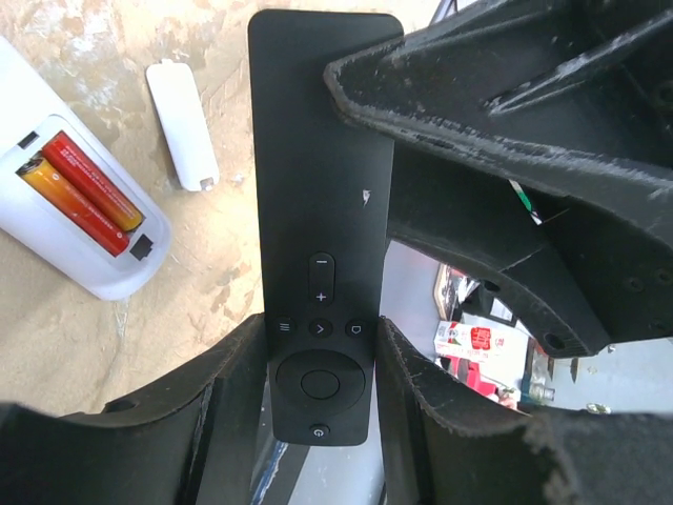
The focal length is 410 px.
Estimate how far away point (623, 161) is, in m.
0.086
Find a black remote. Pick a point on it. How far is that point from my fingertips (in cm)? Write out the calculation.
Where the fingertips would meet: at (320, 323), depth ≈ 14.8 cm
Black remote: at (323, 168), depth ≈ 11.2 cm
Forward = object depth − fingertip depth = 11.2 − 14.8 = -3.6 cm
Right of the fingertips ≈ 0.3 cm
Down from the fingertips ≈ -4.8 cm
Distance = √(forward² + right² + down²) = √((-3.6)² + 0.3² + (-4.8)²) = 6.0 cm
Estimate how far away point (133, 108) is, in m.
0.181
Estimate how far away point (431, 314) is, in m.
0.718
